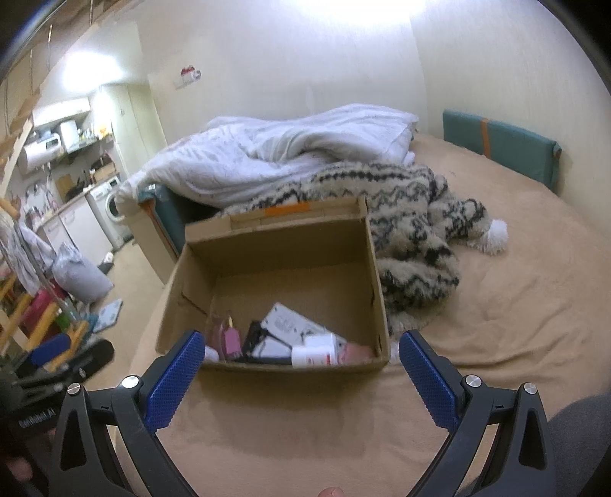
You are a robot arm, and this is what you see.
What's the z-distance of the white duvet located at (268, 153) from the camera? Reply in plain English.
Roughly 80.9 centimeters from the viewpoint.
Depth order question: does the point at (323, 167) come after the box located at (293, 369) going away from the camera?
yes
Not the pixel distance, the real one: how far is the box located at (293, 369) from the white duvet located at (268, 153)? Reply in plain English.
80.1 centimeters or so.
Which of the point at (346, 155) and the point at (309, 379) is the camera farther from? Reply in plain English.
The point at (346, 155) is more distant.
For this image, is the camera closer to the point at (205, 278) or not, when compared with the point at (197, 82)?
yes
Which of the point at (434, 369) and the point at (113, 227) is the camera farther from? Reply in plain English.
Farther: the point at (113, 227)
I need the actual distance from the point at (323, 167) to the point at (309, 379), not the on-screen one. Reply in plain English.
approx 65.0 centimeters
